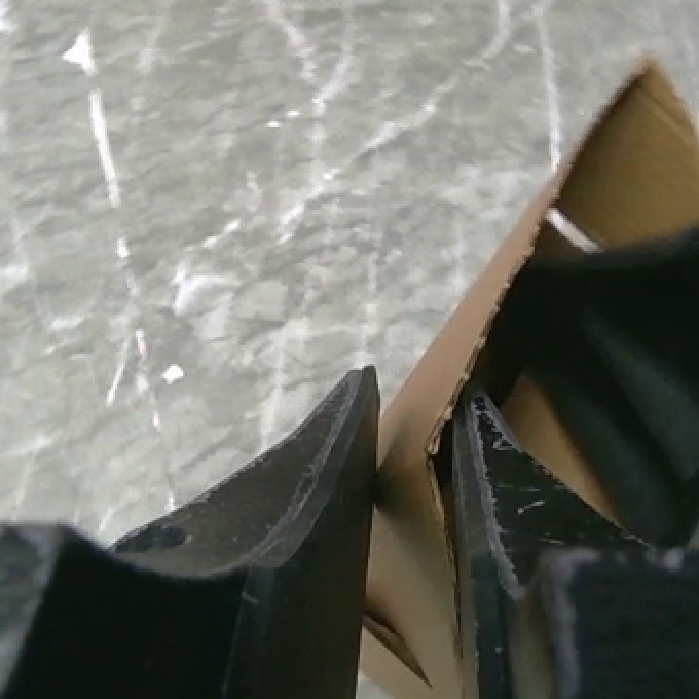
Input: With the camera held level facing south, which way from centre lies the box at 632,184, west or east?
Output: west
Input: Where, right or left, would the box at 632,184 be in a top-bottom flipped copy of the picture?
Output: right
